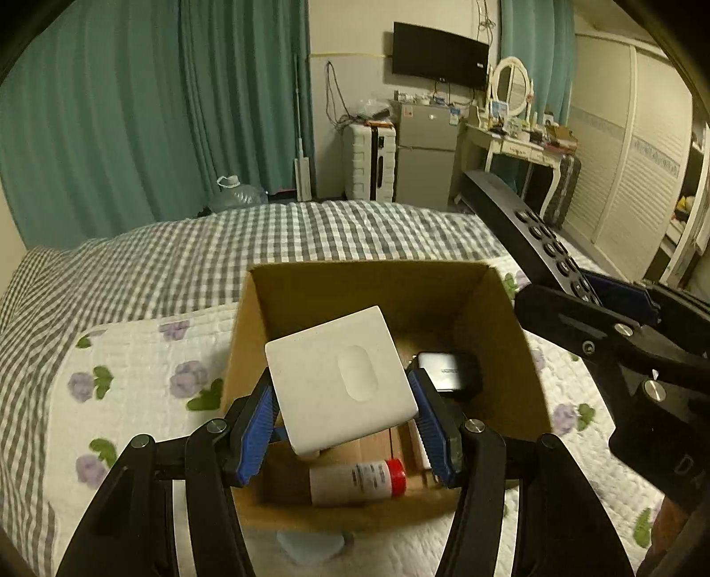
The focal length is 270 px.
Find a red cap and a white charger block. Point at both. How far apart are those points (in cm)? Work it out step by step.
Red cap: at (398, 476), depth ≈ 18.4 cm
White charger block: at (341, 385), depth ≈ 9.5 cm
Gap across the image ≈ 11.7 cm
Depth gap = 18.4 − 9.5 = 8.9 cm
Straight-line distance = √(gap across the image² + depth gap²) = √(11.7² + 8.9²) = 14.7 cm
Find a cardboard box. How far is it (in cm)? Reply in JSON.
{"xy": [435, 305], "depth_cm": 26.7}
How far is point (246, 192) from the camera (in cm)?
138.5
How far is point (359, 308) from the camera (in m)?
0.262
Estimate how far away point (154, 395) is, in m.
0.235
